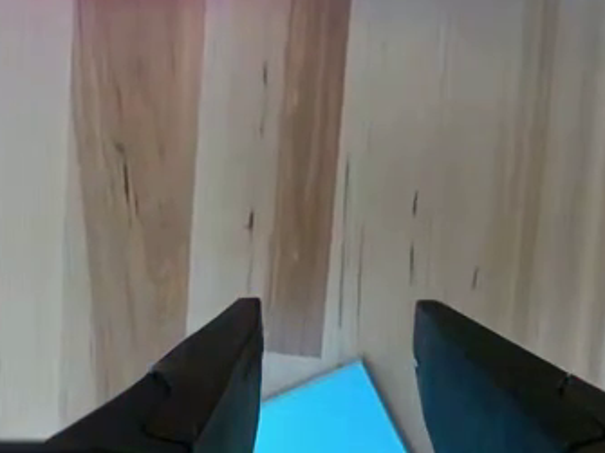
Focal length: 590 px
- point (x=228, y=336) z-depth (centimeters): 8.7
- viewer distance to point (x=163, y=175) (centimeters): 18.3
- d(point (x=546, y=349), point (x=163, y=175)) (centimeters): 12.6
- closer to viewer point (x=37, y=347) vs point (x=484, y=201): point (x=484, y=201)
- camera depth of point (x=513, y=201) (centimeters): 16.6
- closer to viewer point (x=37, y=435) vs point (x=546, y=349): point (x=546, y=349)
